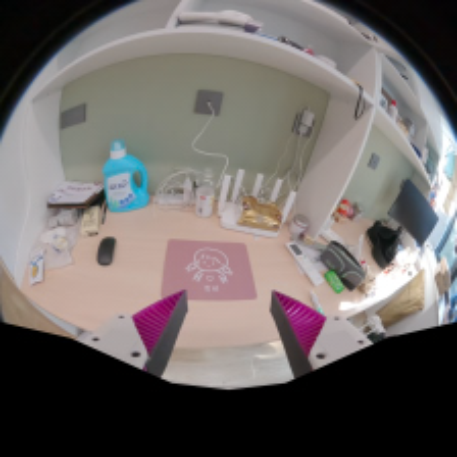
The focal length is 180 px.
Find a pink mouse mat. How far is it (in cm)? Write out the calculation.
Position in the image: (209, 268)
Edges: (165, 268), (252, 272)
Span in the image = sqrt((252 - 165)^2 + (272 - 268)^2) = 87 px
Real span ≈ 26.1 cm
Depth = focal length * real span / span in the image = 180 * 26.1 / 87 = 54.0 cm
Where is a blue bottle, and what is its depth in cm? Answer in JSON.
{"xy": [127, 180], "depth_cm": 54.2}
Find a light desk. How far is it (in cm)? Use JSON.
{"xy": [123, 296], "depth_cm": 38.3}
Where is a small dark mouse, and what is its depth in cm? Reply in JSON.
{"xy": [107, 251], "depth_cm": 44.4}
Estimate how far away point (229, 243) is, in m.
0.604
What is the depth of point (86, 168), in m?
0.570
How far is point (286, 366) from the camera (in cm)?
88.7
